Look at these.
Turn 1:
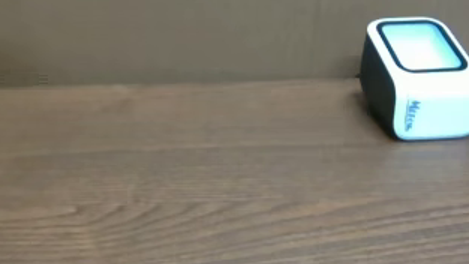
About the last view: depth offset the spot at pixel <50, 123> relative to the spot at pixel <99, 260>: 18.0 cm
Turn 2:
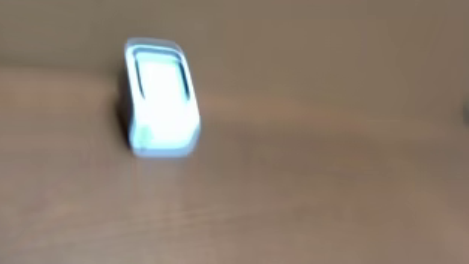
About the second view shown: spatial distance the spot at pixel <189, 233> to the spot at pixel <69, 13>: 34.1 cm
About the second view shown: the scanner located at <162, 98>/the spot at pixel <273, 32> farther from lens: The spot at pixel <273, 32>
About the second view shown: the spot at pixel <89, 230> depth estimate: 50.5 cm
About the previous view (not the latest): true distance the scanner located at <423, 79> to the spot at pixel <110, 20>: 35.9 cm
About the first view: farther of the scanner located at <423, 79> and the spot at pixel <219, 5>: The spot at pixel <219, 5>
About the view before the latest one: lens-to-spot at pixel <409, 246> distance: 36.9 cm
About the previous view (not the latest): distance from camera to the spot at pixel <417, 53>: 51.5 cm
